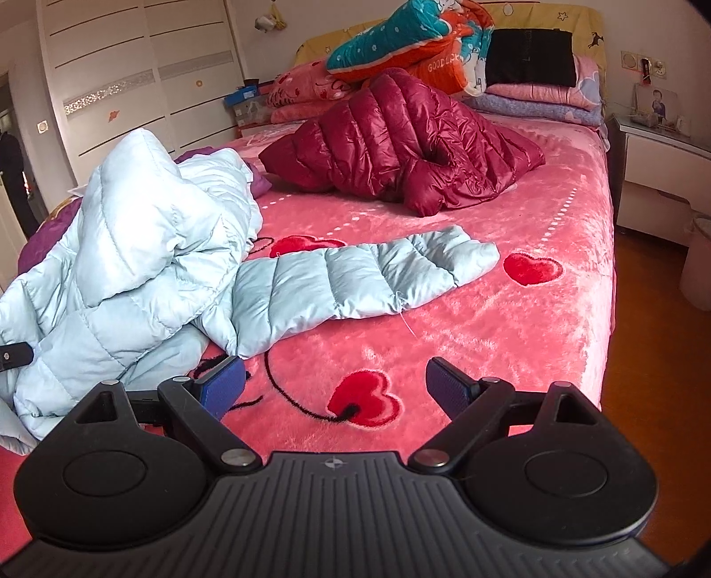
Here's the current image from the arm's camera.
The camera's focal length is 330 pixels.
**Question:** The maroon jacket at column 400, row 151 closer than the spot at column 206, row 54? Yes or no?
**Answer:** Yes

**Question:** The spot at column 114, row 394 closer than the spot at column 95, row 230? Yes or no?
**Answer:** Yes

**Question:** The spot at column 502, row 72 closer than the spot at column 170, row 219? Yes or no?
**Answer:** No

**Question:** The spot at column 380, row 417 closer than the spot at column 313, row 186? Yes or no?
**Answer:** Yes

**Question:** Length of the straight line joining the maroon jacket at column 400, row 151 and the spot at column 313, row 186?
**Answer:** 15.6 cm

**Question:** how far between the spot at column 380, row 417 and the spot at column 95, row 230
**Answer:** 25.9 cm

